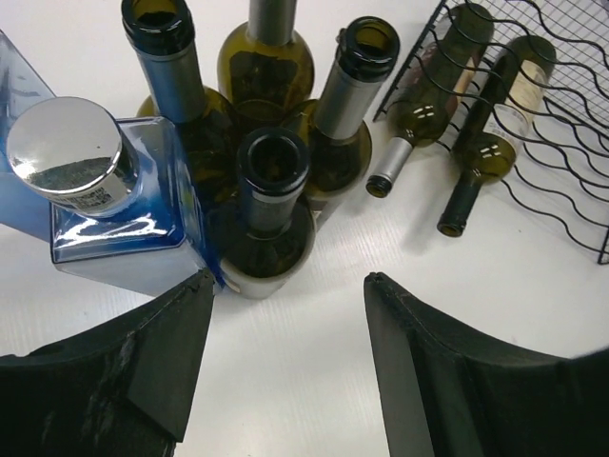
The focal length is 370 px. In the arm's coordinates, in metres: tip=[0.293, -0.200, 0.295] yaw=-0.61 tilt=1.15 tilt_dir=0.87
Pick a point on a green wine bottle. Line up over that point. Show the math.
Green wine bottle: at (265, 61)
Spot straight below the gripper: (255, 316)
Offset right in the image ~ -0.009 m (measured parallel to the ground, though from here the point appears right of the landing spot)
Offset up in the image ~ 0.155 m
Image right, in the arm's axes = (cos(yaw), sin(yaw)) = (cos(-0.61), sin(-0.61)) = (0.820, -0.573)
Image up, in the arm's axes = (-sin(yaw), cos(yaw)) = (0.573, 0.820)
Move = offset right * image right + offset up * image up = -0.009 * (0.820, -0.573) + 0.155 * (0.573, 0.820) = (0.081, 0.132) m
New position = tip + move = (0.293, -0.200) + (0.081, 0.132) = (0.374, -0.068) m
Length of the move = sqrt(0.081**2 + 0.132**2) = 0.155 m
Already lined up (within 0.02 m)? 0.155 >= 0.02, so no
